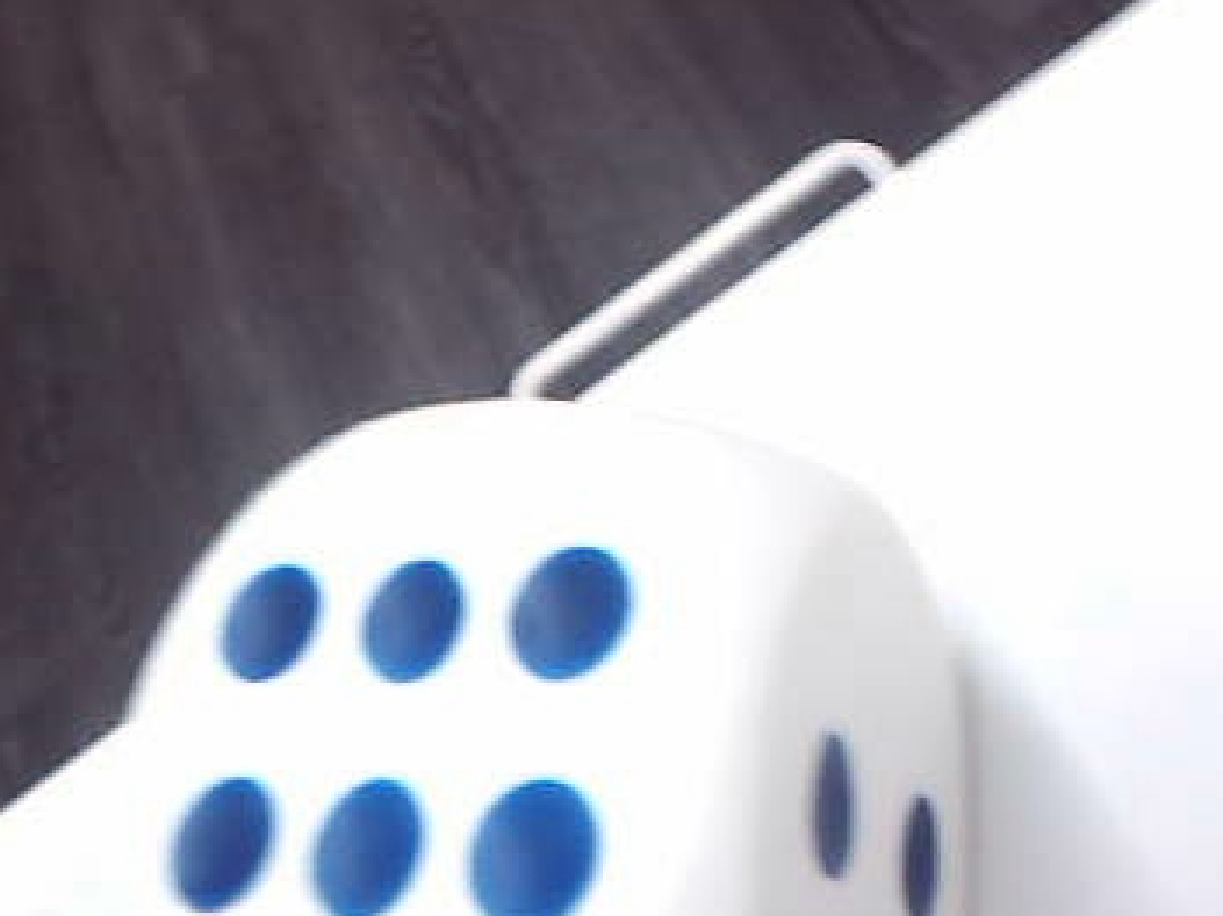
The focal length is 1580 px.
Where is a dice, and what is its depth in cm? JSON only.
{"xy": [552, 754], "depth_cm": 16.4}
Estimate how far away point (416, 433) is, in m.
0.20
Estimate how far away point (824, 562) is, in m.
0.18
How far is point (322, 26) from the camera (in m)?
1.45
